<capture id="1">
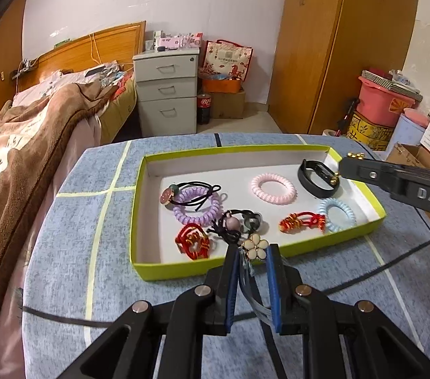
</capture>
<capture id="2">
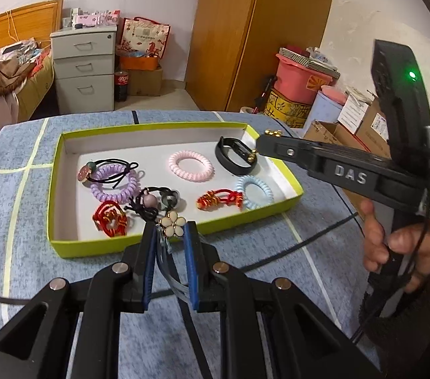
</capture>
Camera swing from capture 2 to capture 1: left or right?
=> left
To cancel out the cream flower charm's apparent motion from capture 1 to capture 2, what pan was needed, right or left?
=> left
